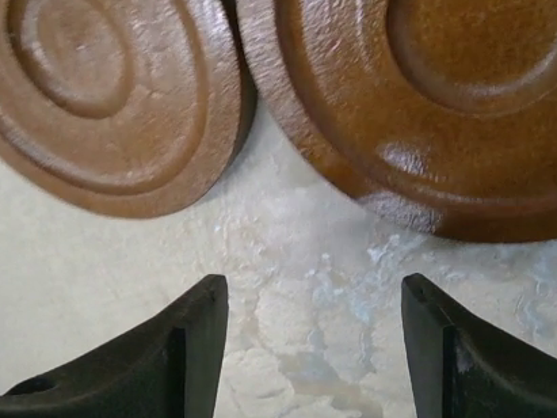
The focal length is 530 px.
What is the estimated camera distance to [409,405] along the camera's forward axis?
199mm

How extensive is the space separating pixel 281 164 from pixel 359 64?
41 millimetres

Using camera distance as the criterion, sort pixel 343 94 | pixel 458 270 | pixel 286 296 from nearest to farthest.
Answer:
pixel 343 94 < pixel 458 270 < pixel 286 296

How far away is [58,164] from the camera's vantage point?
0.18m

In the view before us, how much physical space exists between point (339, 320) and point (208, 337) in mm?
76

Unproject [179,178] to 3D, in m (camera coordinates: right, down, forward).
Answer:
(-0.030, -0.009, 0.166)

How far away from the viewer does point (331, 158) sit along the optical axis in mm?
140

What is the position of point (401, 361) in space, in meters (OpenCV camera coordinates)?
(0.044, 0.055, 0.186)

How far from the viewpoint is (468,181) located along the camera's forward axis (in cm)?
13.2

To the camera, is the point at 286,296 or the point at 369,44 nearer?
the point at 369,44

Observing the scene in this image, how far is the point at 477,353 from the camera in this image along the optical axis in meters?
0.09

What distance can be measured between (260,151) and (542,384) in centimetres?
10.6

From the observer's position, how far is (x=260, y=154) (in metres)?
0.16

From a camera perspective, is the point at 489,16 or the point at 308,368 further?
the point at 308,368

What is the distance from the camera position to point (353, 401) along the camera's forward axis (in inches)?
8.26

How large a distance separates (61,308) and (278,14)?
0.18m

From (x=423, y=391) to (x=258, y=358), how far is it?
113 mm

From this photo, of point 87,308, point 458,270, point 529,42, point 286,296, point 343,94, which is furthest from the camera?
point 87,308

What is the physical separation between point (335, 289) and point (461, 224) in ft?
0.18

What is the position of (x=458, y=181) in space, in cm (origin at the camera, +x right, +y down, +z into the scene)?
(4.6, -0.7, 13.3)

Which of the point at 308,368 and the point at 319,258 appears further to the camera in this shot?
the point at 308,368

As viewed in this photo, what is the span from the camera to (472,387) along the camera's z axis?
0.256 ft

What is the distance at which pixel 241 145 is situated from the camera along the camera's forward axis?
158 mm
